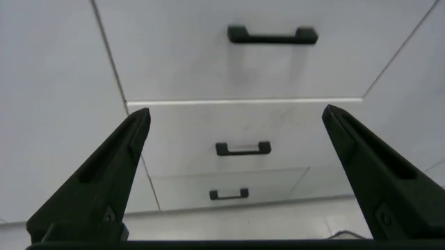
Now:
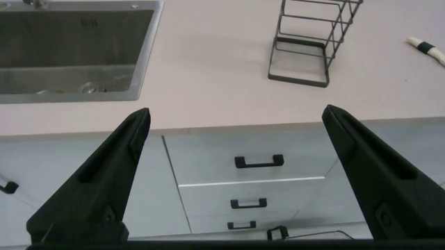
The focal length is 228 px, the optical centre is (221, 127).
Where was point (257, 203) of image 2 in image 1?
[255, 149]
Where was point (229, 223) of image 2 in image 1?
[211, 192]
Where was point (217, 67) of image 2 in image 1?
out of view
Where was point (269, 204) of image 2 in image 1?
[270, 153]
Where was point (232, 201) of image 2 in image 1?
[218, 146]
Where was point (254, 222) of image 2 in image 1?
[245, 191]
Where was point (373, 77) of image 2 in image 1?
out of view
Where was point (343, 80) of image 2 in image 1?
out of view
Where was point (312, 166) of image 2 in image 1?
[343, 64]
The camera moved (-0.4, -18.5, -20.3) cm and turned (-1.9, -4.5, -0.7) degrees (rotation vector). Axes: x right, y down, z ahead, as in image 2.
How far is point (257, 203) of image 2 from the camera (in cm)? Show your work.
Match in image 1: (255, 149)
Lens distortion: small
Without the rotation = (255, 149) rotated by (1.9, 4.5, 0.7) degrees = (273, 142)
Shift in y = 142 - 203 = -61 px
Pixels from centre = 142 - 127 = 15 px
Depth = (focal length × move down - pixels from centre × move ahead) / shift = (228 × (-18.5) - 15 × (-20.3)) / (-61) = (-4218 - (-304.5)) / (-61) = -3913.5 / (-61) = 64.2 cm
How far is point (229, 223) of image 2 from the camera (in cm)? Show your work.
Match in image 1: (211, 192)
Lens distortion: small
Without the rotation = (211, 192) rotated by (1.9, 4.5, 0.7) degrees = (228, 184)
Shift in y = 184 - 223 = -39 px
Pixels from centre = 184 - 127 = 57 px
Depth = (focal length × move down - pixels from centre × move ahead) / shift = (228 × (-18.5) - 57 × (-20.3)) / (-39) = (-4218 - (-1157.1)) / (-39) = -3060.9 / (-39) = 78.5 cm
